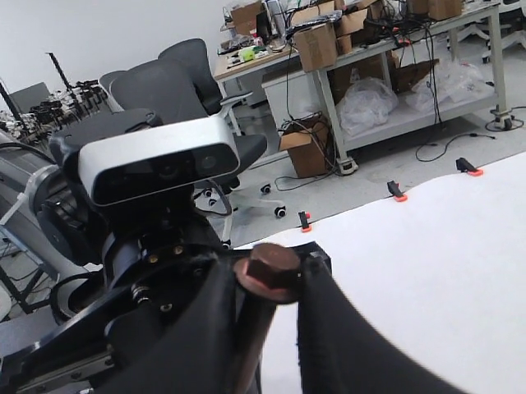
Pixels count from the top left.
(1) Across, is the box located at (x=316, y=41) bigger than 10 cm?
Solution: Yes.
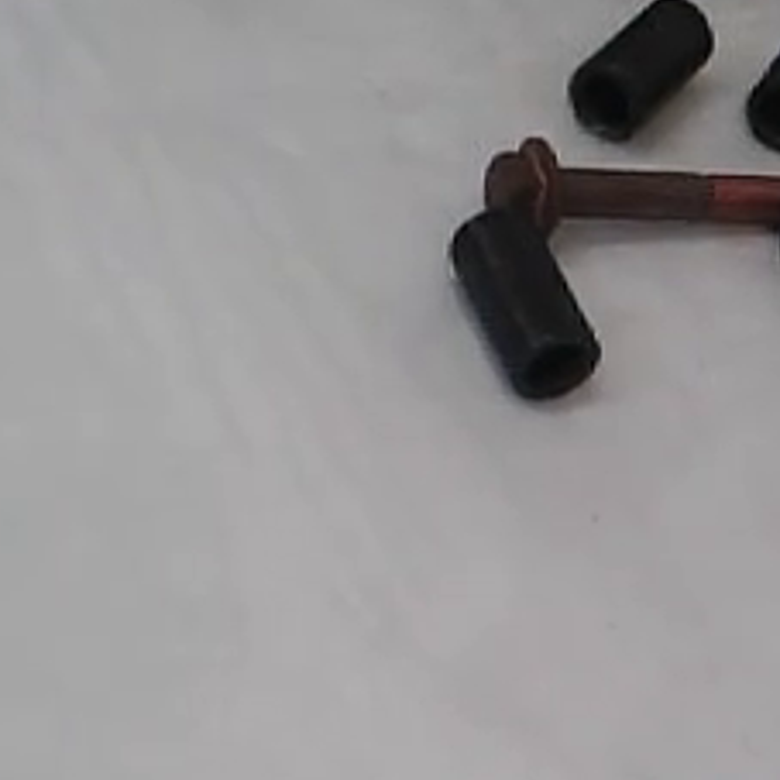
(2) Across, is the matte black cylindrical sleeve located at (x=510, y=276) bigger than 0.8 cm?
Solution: Yes.
